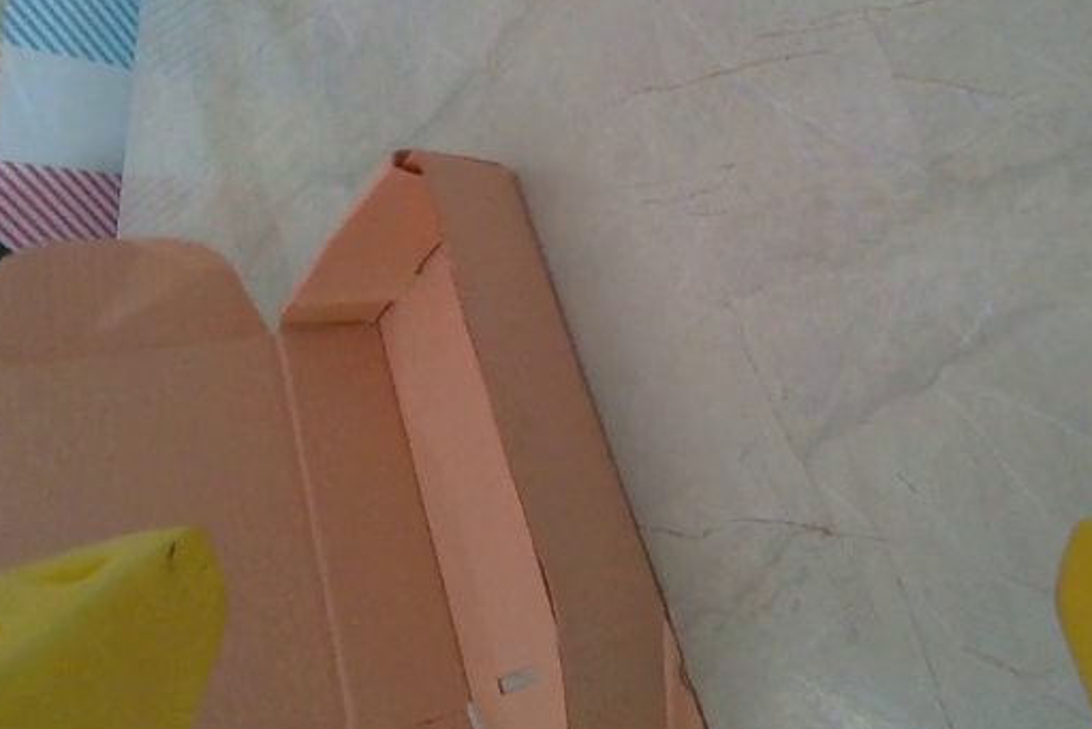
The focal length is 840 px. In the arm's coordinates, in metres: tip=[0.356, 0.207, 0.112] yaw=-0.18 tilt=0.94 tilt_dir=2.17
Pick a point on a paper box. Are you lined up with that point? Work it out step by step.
Paper box: at (394, 471)
Where the gripper would land if lowered straight down: (991, 485)
Error right in the picture ≈ -0.209 m
Error up in the picture ≈ -0.010 m
Picture right, in the arm's axes = (cos(yaw), sin(yaw)) = (cos(-0.18), sin(-0.18)) = (0.984, -0.179)
Picture up, in the arm's axes = (-sin(yaw), cos(yaw)) = (0.179, 0.984)
Move = error right × picture right + error up × picture up = -0.209 × (0.984, -0.179) + (-0.010) × (0.179, 0.984) = (-0.207, 0.028) m
Goal = tip + move = (0.356, 0.207) + (-0.207, 0.028) = (0.149, 0.235) m
Length of the move = √((-0.207)² + 0.028²) = 0.209 m
Lined up (within 0.02 m)? 0.209 ≥ 0.02, so no
